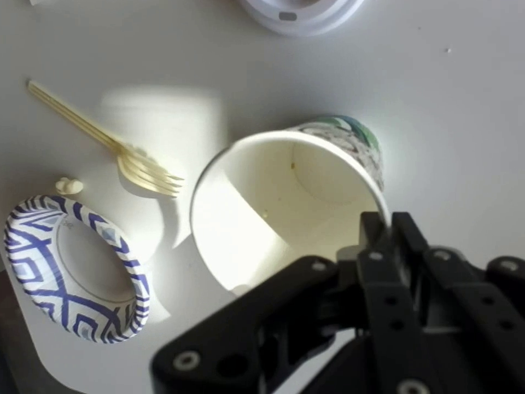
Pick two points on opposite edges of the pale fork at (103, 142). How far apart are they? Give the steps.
Physical span ≈ 15.1 cm
Edges: (29, 92), (177, 193)
Span in the image = √((177 - 29)² + (193 - 92)²) = 179 px
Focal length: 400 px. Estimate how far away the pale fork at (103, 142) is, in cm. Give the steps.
Distance = focal length × physical span / span in the image = 400 × 15.1 / 179 = 33.7 cm
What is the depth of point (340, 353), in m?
0.090
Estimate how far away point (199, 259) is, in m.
0.350
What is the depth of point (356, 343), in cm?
9.1
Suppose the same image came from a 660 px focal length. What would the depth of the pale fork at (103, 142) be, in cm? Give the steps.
Distance = focal length × physical span / span in the image = 660 × 15.1 / 179 = 55.7 cm
